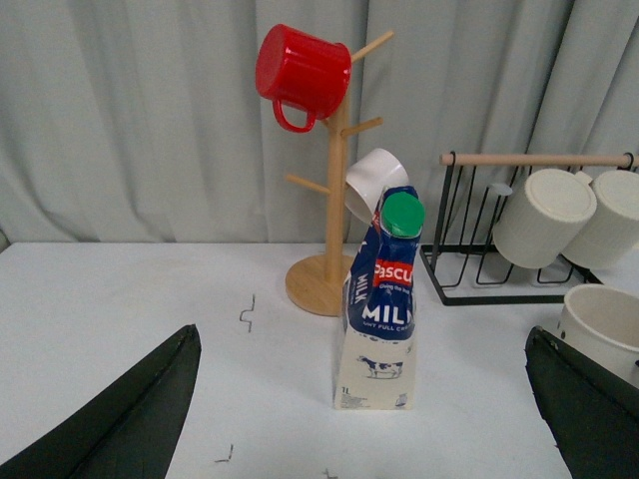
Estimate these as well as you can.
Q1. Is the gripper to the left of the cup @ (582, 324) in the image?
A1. Yes

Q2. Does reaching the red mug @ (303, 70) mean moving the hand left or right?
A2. left

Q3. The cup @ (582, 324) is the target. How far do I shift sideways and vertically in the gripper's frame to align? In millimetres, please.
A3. 230 right, then 171 down

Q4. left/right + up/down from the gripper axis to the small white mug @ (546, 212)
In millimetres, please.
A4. 231 right, then 108 down

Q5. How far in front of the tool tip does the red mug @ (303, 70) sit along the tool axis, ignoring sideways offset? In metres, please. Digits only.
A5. 0.310

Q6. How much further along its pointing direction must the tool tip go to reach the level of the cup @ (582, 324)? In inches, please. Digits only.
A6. 7.7

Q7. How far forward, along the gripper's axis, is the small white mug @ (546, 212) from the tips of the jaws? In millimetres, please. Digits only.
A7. 301

